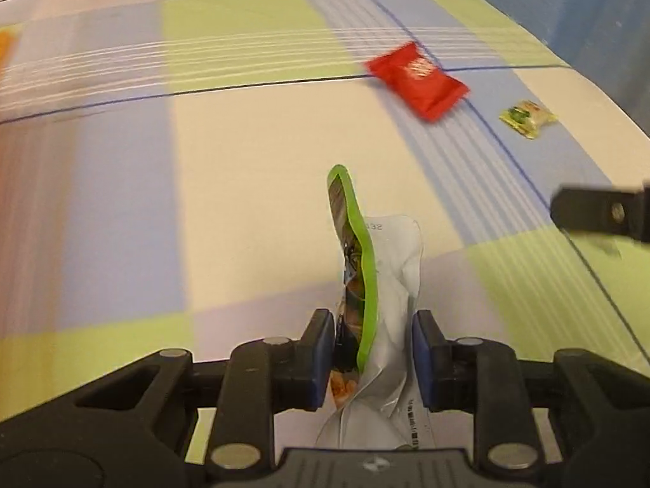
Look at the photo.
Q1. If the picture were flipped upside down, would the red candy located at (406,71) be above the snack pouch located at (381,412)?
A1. no

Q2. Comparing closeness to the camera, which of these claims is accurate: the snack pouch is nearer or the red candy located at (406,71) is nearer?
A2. the snack pouch is nearer

